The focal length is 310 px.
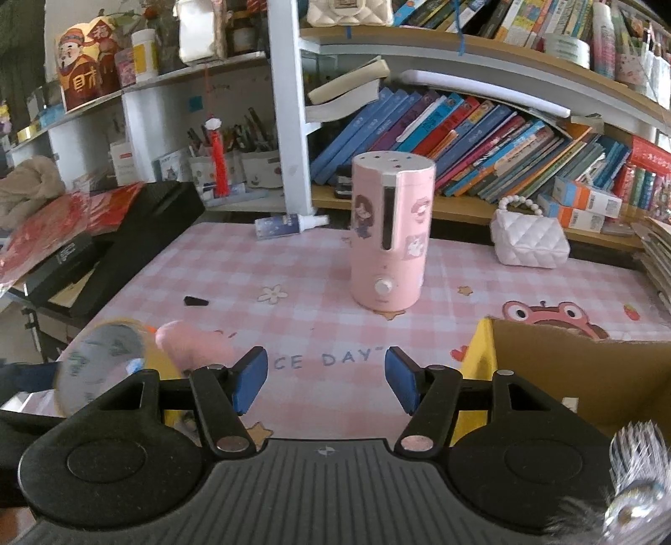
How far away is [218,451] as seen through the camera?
54 millimetres

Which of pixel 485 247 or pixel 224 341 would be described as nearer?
pixel 224 341

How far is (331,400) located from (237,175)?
57.4cm

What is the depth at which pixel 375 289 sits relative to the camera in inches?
13.02

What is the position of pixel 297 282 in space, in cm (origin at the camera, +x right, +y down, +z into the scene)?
(-3.2, 0.5, 40.0)

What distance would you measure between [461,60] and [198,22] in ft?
1.406

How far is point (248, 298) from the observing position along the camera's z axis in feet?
1.234

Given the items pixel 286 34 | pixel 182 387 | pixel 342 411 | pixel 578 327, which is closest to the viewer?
pixel 182 387

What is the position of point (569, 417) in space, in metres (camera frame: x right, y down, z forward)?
(0.061, 0.034, 0.054)

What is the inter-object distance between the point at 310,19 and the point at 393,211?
33.1cm

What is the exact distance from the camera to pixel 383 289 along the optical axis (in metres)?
0.324

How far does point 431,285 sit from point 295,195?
262 millimetres

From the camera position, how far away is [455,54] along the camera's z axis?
392 mm

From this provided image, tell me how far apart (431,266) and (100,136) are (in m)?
1.095

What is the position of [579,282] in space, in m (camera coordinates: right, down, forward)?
(0.401, 0.006, 0.369)

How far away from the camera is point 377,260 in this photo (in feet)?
1.018

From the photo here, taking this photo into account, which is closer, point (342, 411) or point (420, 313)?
point (342, 411)

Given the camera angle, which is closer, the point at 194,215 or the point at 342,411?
the point at 342,411

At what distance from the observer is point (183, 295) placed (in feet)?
1.268

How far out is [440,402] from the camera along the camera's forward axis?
70mm

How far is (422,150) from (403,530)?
0.541 m

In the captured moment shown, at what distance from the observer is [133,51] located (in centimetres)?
47.0

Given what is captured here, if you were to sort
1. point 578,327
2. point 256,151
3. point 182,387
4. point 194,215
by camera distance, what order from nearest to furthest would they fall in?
point 182,387 < point 578,327 < point 194,215 < point 256,151
